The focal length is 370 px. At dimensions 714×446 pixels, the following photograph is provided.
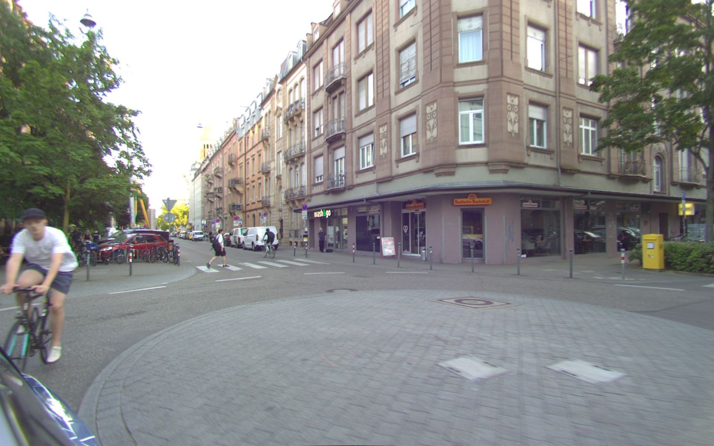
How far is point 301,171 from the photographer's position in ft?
105

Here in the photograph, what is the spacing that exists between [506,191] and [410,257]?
5.98m

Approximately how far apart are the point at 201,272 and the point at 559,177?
16.7 metres

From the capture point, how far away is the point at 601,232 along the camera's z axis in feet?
63.7

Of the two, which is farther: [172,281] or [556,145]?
[556,145]

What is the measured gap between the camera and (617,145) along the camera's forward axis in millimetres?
16171

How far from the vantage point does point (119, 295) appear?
9294mm

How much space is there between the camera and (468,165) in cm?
1602

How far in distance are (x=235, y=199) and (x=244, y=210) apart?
6606 mm

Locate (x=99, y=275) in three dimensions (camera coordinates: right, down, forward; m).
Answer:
(-9.10, 1.91, 13.39)

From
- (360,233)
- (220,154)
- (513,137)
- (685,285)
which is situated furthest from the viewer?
(220,154)

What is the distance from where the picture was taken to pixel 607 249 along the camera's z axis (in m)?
19.0

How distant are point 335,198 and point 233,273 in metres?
12.3

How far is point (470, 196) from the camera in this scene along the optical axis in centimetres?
1573

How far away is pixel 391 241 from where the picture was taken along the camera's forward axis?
744 inches

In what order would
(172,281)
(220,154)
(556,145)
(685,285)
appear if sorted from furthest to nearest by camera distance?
(220,154)
(556,145)
(172,281)
(685,285)

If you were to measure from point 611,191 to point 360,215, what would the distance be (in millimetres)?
13450

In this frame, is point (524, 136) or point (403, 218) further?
point (403, 218)

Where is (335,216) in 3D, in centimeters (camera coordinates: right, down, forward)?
(-111, -36, 2574)

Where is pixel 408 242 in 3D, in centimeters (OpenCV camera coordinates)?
(307, 110, 2001)

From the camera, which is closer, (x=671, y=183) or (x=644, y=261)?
(x=644, y=261)

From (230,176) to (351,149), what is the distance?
40126 millimetres

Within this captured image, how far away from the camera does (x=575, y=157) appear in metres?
17.9
